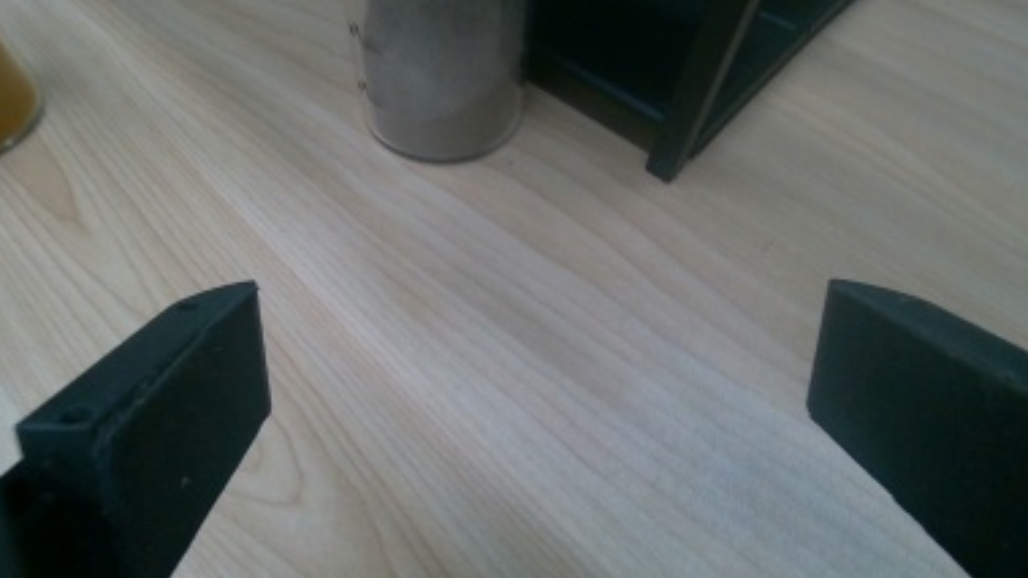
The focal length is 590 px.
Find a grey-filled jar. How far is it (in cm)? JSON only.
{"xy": [446, 50], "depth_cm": 16.1}
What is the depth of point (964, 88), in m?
0.23
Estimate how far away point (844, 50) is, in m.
0.24
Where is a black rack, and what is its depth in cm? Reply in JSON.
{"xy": [720, 28], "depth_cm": 15.3}
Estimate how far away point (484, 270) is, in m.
0.17
